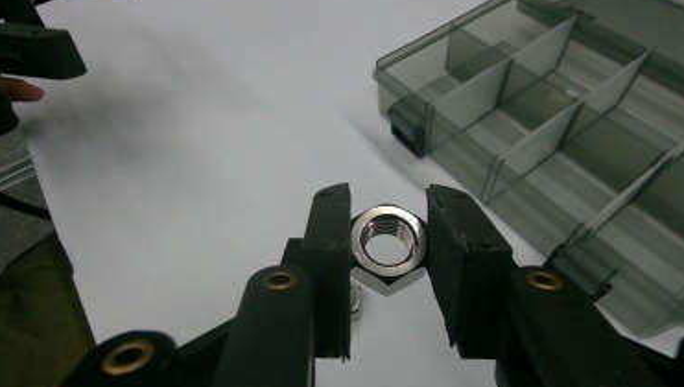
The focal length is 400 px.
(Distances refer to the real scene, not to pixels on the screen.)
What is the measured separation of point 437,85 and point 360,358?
0.622ft

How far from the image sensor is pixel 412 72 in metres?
0.262

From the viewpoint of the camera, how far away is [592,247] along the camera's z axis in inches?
6.36

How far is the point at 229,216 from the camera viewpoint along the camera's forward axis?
236 mm

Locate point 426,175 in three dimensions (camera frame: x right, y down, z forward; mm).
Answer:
(51, -11, 240)

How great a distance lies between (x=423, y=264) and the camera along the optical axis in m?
0.095

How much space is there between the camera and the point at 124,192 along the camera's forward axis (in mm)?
254

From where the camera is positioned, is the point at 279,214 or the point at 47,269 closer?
the point at 279,214

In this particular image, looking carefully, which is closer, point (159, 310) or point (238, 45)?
point (159, 310)

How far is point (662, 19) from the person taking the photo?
0.977 feet

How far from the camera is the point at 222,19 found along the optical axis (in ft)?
1.168

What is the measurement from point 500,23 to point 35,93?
0.323 meters

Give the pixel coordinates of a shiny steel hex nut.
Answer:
(380, 266)

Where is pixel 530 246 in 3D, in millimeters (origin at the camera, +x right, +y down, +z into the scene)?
(99, 28, 207)

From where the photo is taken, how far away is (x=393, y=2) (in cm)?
34.9

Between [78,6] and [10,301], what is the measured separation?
27.4cm

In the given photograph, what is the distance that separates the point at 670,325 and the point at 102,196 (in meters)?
0.301

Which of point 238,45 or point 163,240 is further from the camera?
point 238,45
